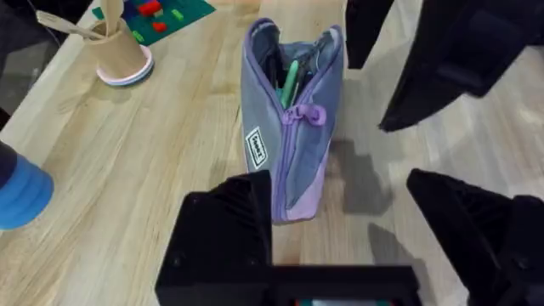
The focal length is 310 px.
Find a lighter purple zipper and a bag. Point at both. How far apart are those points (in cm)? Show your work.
Lighter purple zipper: pixel (287, 115), depth ≈ 27.2 cm
Bag: pixel (287, 133), depth ≈ 27.2 cm
Gap in the image plane ≈ 1.6 cm
Depth gap = 27.2 - 27.2 = 0.0 cm
Total distance = √(gap in the image plane² + depth gap²) = √(1.6² + 0.0²) = 1.6 cm
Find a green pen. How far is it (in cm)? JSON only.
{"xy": [293, 68], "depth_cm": 38.1}
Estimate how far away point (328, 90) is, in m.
0.312
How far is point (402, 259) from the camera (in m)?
0.289
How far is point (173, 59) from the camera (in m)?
0.467
